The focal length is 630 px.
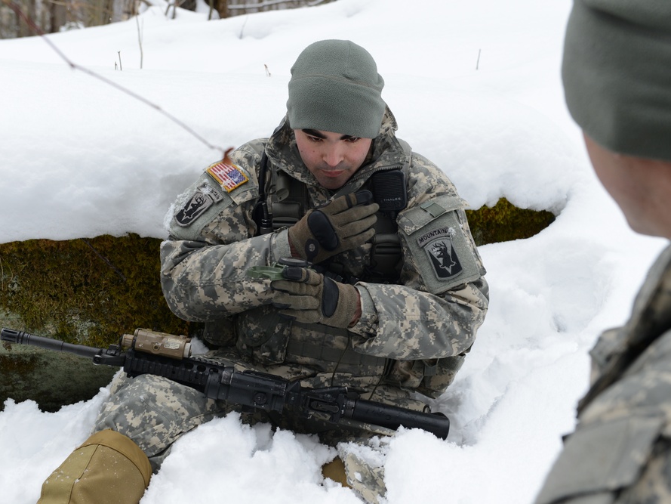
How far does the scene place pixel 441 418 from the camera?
2558 millimetres

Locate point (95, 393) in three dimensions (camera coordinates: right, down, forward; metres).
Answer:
(-1.25, 0.73, 3.30)

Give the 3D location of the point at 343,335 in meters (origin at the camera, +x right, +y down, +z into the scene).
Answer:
(0.03, 0.37, 2.76)

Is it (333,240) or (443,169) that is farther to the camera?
(443,169)

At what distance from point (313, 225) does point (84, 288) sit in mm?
1304

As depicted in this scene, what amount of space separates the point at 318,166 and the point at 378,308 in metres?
0.64

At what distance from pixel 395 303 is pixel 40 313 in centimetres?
173

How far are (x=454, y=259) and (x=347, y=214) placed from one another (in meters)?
0.49

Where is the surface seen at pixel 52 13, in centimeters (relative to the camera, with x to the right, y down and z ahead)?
(-482, -405, 1081)

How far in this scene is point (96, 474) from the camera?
211cm

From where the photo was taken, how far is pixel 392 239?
2.73 m

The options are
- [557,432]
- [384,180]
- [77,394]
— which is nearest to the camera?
[557,432]

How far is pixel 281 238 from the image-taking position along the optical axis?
260cm

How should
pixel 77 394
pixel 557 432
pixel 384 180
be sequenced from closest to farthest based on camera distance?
1. pixel 557 432
2. pixel 384 180
3. pixel 77 394

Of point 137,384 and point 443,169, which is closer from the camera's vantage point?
point 137,384

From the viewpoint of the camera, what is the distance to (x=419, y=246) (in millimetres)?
2638

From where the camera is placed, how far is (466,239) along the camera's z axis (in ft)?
8.80

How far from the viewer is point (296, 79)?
8.39 ft

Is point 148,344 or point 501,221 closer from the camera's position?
point 148,344

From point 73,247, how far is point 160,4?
658 cm

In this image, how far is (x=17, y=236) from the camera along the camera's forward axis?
9.50 feet

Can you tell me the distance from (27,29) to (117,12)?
225cm

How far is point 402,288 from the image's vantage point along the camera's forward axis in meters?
2.63
